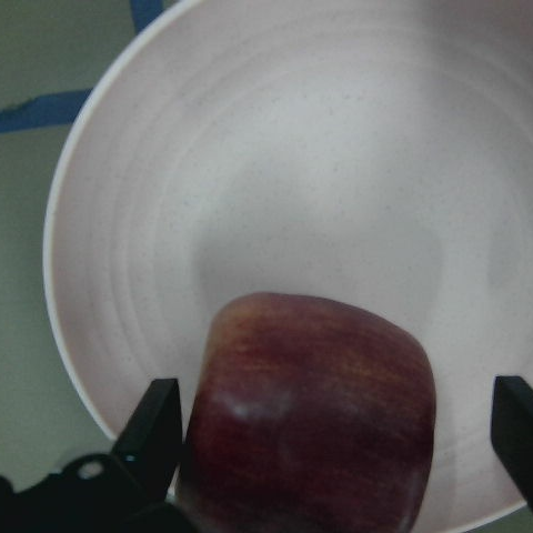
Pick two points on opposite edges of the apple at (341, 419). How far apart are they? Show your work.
Real size ≈ 5.9 cm
Endpoints: (192, 409), (433, 426)
Apparent size = sqrt((433 - 192)^2 + (426 - 409)^2) = 242 px
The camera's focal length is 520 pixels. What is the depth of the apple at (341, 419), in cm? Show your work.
Distance from the camera = focal length * real size / apparent size = 520 * 5.9 / 242 = 12.7 cm
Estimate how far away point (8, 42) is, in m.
0.16
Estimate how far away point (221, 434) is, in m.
0.12
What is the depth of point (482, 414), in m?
0.20
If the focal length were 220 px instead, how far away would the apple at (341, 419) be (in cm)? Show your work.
Distance from the camera = focal length * real size / apparent size = 220 * 5.9 / 242 = 5.4 cm
